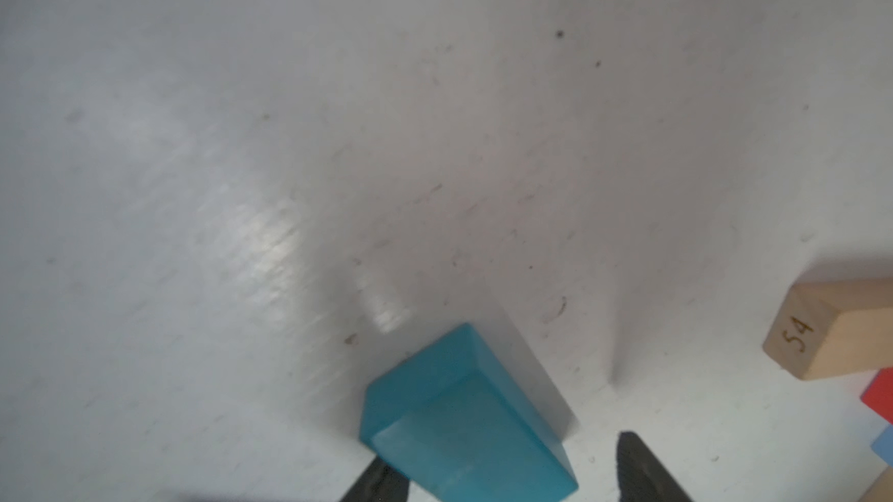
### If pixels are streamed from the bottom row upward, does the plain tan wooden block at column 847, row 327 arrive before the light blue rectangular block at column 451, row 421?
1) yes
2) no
2)

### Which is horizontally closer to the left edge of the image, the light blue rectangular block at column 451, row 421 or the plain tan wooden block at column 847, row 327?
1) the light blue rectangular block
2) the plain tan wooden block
1)

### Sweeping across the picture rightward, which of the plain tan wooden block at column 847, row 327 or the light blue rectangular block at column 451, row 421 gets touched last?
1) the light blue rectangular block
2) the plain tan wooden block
2)

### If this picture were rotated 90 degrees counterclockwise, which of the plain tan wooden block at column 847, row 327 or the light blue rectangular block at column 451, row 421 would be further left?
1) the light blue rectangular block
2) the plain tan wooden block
2)

